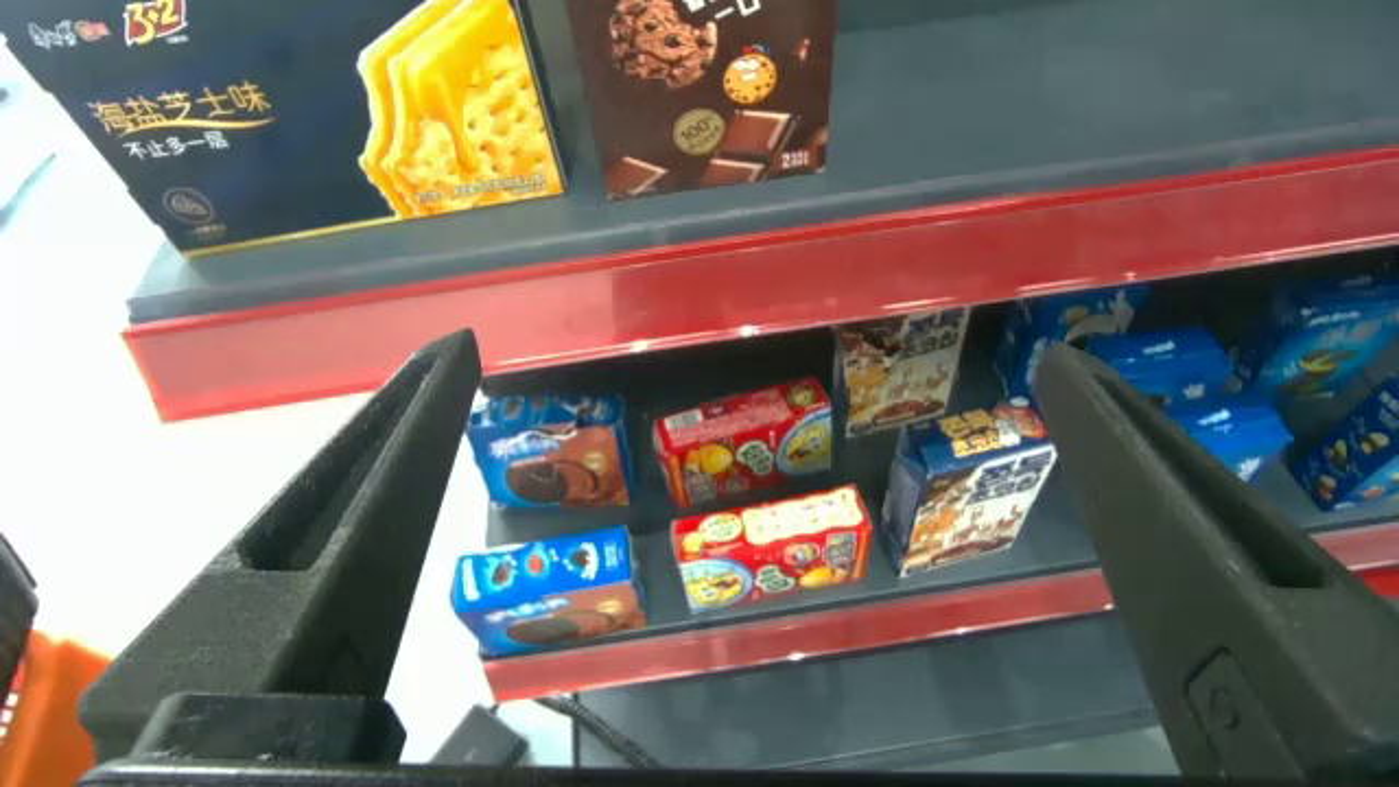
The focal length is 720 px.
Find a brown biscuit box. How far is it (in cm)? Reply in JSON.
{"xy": [707, 68], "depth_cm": 22.9}
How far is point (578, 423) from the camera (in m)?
0.592
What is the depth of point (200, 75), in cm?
21.9
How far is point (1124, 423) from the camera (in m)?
0.103
